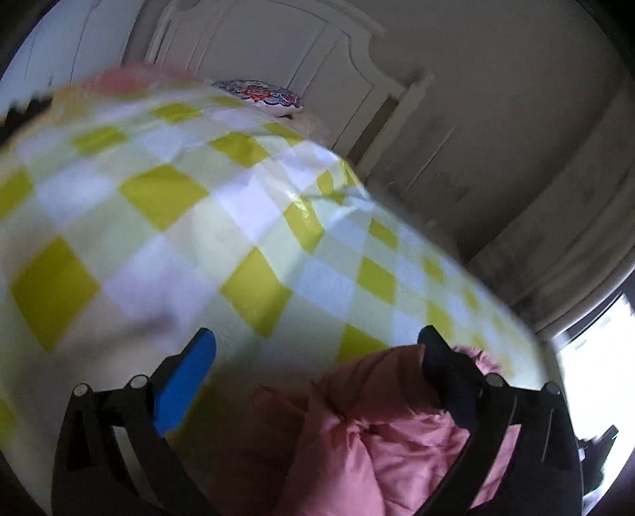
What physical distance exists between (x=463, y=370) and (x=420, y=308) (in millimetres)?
233

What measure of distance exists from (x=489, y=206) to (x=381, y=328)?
1134 millimetres

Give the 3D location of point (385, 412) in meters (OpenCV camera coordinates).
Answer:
(0.030, 0.066, 0.090)

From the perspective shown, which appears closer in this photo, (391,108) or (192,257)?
(192,257)

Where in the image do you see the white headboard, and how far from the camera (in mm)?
(317, 52), 750 mm

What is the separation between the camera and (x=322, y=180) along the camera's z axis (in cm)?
32.7

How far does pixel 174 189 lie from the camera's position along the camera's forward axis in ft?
0.511

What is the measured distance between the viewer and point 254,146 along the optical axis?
237mm

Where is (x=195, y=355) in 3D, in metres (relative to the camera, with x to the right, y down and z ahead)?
(-0.051, 0.039, 0.088)

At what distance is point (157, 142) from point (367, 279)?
26.7cm

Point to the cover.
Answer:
(166, 222)

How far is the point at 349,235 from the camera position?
317 mm

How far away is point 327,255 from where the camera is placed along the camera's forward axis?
27.0 cm

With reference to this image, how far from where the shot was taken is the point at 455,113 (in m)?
0.781

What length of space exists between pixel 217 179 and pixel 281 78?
1.003 meters

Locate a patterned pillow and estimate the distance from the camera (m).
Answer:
(258,95), 0.623 m

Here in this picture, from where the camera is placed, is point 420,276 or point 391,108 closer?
point 420,276

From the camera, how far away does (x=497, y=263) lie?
2.646ft

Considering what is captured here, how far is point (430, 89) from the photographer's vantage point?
29.58 inches

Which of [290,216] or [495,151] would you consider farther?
[495,151]
